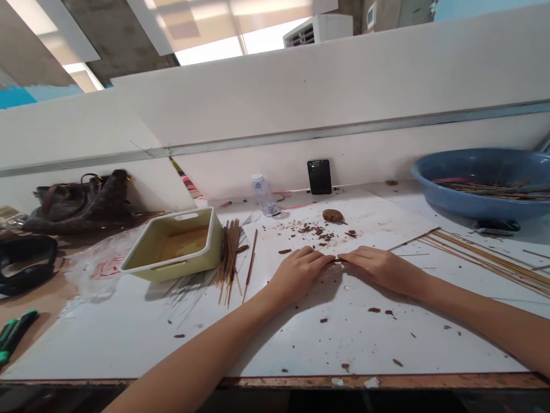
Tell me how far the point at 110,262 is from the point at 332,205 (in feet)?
2.337

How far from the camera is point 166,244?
24.42 inches

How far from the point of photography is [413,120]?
533 mm

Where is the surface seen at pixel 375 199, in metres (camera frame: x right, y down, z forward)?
(0.339, -0.030, 0.635)

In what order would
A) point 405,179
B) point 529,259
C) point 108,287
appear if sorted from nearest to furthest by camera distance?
point 529,259, point 108,287, point 405,179

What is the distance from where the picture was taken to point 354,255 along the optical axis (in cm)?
35.6

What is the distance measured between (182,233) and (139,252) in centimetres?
12.2

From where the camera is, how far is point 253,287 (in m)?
0.425

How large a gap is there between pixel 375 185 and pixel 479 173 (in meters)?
0.312

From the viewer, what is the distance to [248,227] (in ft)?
2.100

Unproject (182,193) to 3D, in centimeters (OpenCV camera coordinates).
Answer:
(-35.3, -6.6, 82.9)

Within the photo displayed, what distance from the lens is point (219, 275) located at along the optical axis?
1.576ft

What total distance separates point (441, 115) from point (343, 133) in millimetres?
273

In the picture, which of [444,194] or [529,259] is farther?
[444,194]

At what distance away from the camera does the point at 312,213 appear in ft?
2.089

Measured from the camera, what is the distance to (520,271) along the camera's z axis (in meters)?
0.321

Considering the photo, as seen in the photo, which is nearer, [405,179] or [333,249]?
[333,249]

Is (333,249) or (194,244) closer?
(333,249)

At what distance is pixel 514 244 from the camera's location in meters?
0.378

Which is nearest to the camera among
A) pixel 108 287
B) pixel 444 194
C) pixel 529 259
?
pixel 529 259

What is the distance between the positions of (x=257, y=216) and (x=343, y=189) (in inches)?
13.99

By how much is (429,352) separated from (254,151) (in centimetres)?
74.1

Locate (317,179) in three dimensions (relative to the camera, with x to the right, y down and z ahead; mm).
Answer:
(150, -125, 692)
